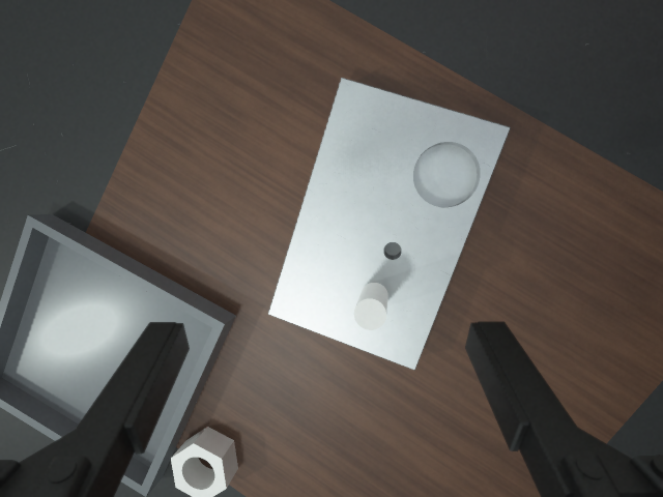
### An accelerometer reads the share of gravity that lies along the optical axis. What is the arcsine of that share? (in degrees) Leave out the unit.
78

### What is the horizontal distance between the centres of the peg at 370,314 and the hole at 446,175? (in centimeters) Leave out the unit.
8.1

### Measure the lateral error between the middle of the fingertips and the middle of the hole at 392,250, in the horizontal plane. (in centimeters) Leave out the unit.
2.2

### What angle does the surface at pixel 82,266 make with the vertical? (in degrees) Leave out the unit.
90

